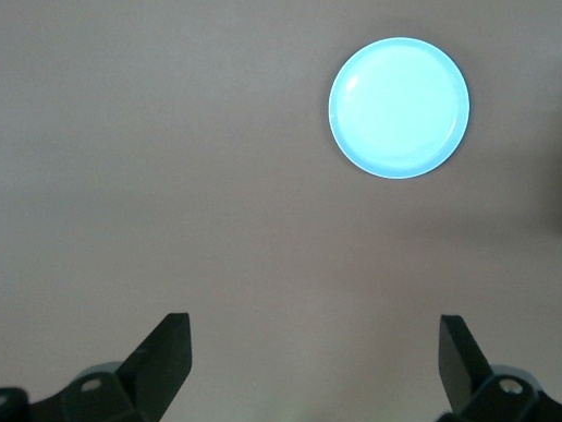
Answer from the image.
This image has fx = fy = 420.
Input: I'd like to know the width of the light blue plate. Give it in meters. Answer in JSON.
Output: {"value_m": 0.185}
